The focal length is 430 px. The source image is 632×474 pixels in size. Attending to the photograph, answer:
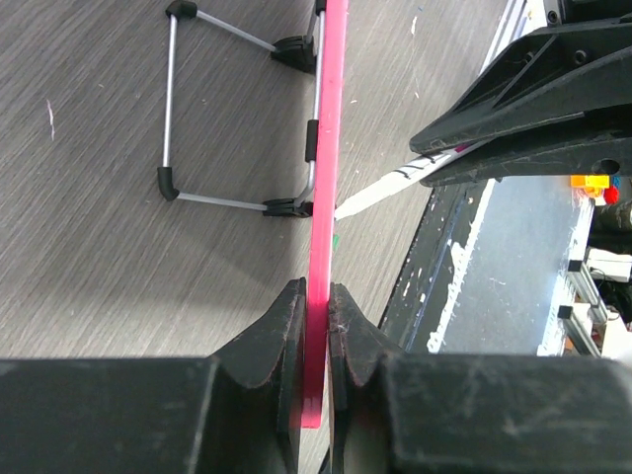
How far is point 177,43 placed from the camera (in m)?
0.336

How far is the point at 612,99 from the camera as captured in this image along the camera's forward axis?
159mm

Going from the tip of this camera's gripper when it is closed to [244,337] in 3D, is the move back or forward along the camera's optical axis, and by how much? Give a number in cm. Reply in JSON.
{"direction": "back", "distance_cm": 5.6}

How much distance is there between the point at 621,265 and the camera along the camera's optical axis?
312.3 cm

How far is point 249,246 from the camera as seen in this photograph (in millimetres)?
381

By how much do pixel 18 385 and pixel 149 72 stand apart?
33.5 centimetres

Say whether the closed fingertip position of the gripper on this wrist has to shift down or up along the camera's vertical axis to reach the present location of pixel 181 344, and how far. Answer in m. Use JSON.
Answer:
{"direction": "down", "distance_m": 0.066}

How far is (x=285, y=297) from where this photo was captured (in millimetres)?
126

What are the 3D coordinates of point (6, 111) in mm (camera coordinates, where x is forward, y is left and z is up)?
(262, 191, 77)

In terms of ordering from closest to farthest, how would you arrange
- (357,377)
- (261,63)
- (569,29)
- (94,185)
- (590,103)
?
(357,377) < (590,103) < (569,29) < (94,185) < (261,63)

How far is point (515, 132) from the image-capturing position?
19.9 centimetres

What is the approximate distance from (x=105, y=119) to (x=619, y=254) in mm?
3773

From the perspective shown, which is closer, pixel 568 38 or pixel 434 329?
pixel 568 38

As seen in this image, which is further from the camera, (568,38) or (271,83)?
(271,83)

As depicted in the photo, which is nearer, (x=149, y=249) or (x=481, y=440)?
(x=481, y=440)

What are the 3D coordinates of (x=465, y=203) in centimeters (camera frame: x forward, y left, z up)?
(62.7, -22.1, 4.9)

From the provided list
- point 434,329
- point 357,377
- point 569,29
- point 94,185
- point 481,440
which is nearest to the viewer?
point 481,440

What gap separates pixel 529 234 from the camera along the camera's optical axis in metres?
0.787

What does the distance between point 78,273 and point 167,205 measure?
0.259ft

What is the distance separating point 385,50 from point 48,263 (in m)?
0.421

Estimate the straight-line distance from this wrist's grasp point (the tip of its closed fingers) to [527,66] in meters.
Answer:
0.145

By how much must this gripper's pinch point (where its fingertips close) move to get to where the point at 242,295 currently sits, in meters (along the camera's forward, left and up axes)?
(0.226, 0.064, -0.033)

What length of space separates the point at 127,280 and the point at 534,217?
741 millimetres

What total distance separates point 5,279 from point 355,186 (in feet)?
1.067

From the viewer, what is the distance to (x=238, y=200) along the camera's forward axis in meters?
0.372

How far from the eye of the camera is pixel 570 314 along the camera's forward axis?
87.5 cm

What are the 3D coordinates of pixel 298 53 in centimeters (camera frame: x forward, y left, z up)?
(40.3, 1.6, 17.3)
